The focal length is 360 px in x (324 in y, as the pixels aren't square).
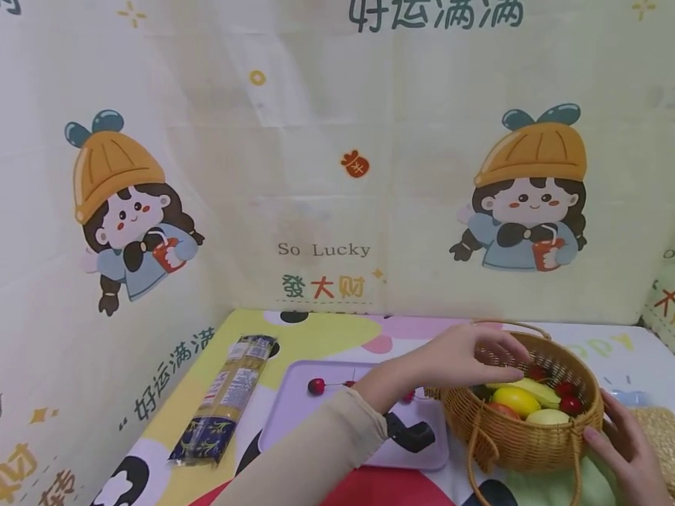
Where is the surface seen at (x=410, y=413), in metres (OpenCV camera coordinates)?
(0.126, 0.307, 0.598)

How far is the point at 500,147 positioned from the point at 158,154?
0.67 m

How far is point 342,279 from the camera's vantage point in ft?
2.80

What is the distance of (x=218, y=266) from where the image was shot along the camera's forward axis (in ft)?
2.87

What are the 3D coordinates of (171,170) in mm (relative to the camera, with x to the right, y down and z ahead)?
(-334, -185, 766)

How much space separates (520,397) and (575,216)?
41.4 centimetres

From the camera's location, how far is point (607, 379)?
0.63m

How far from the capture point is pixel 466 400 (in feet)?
1.59

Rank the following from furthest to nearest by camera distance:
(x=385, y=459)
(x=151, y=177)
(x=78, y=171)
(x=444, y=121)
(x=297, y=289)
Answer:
(x=297, y=289)
(x=151, y=177)
(x=444, y=121)
(x=78, y=171)
(x=385, y=459)

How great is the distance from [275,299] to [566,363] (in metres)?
0.64

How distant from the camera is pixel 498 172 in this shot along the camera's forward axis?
680 mm

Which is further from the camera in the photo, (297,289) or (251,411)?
(297,289)

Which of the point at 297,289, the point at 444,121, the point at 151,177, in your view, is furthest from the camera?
the point at 297,289

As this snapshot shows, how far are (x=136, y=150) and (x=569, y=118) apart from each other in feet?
2.59

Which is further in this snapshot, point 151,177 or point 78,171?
point 151,177

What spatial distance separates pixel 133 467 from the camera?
0.57 m

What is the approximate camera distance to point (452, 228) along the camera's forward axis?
2.484 ft

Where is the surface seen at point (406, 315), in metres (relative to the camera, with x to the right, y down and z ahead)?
(0.168, 0.169, 0.847)

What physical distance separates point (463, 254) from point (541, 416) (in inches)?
14.95

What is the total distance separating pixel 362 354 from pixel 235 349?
0.26 m

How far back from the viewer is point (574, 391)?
1.744ft

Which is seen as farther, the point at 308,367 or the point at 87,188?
the point at 308,367

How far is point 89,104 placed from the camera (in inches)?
24.51
